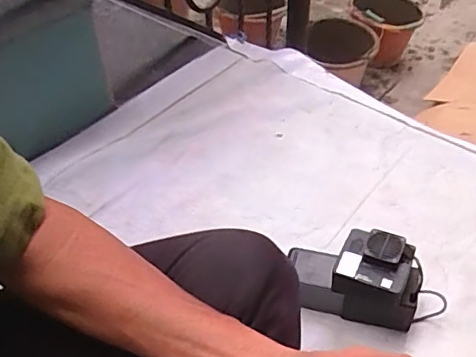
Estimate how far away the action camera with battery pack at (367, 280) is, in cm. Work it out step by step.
Edges: (293, 264), (444, 296)
Physical size ≈ 17.9 cm
Size in pixels = √((444 − 293)² + (296 − 264)²) = 154 px
Focal length ≈ 520 px
Depth = focal length × physical size / size in pixels = 520 × 17.9 / 154 = 60.4 cm
